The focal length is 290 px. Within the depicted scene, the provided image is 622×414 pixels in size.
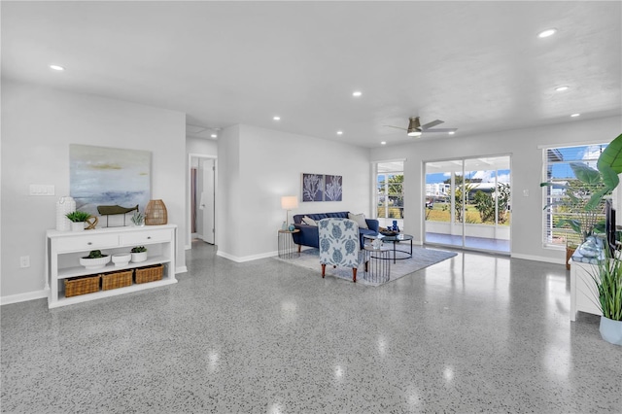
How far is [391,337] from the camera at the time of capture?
2.69 metres

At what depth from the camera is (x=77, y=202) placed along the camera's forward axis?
3939 millimetres

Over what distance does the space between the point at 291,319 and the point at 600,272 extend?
2981 millimetres

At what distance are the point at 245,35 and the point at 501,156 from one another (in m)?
6.23

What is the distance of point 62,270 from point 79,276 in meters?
0.20

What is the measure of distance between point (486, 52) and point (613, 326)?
2762mm

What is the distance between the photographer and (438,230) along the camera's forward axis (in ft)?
26.8

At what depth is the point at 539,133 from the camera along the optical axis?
589cm

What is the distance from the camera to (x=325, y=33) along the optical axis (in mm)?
2521

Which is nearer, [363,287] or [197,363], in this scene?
[197,363]

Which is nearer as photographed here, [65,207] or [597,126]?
[65,207]

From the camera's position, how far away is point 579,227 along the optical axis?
181 inches

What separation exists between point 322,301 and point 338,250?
3.22ft

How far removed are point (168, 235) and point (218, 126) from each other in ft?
8.59

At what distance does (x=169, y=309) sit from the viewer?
11.1 ft

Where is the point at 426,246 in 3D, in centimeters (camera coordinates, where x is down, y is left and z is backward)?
(101, -296, -755)

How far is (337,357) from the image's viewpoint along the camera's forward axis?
2.38 meters

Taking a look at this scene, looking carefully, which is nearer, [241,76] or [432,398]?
[432,398]

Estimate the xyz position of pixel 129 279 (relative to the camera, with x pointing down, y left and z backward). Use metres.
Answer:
(0.99, 2.49, -4.03)

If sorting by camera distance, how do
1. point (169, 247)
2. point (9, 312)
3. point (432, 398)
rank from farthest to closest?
point (169, 247) → point (9, 312) → point (432, 398)

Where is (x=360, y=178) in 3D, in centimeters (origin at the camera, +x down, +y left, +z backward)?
(-83, -143, -855)

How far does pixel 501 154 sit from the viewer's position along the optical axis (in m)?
6.38

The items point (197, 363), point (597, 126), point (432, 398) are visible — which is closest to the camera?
point (432, 398)
